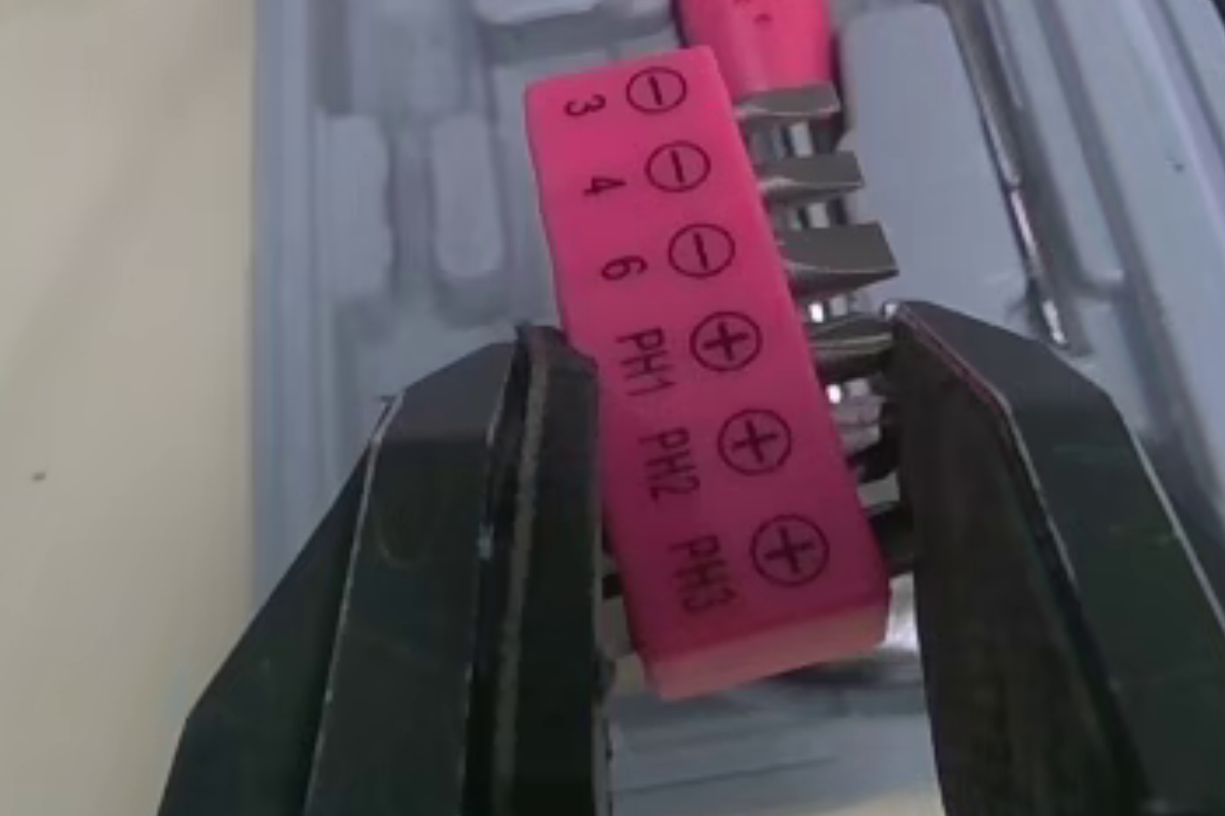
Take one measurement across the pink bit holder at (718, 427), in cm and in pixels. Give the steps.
Physical size ≈ 4.8 cm
Opposite edges: (637, 62), (773, 673)
Apparent size = sqrt((773 - 637)^2 + (673 - 62)^2) = 626 px
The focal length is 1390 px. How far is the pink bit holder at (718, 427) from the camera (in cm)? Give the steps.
Distance = focal length * physical size / apparent size = 1390 * 4.8 / 626 = 10.7 cm
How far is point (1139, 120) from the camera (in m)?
0.18
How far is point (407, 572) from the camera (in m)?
0.07
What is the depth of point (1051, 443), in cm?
7.4
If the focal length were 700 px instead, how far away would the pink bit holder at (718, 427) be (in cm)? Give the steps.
Distance = focal length * physical size / apparent size = 700 * 4.8 / 626 = 5.4 cm
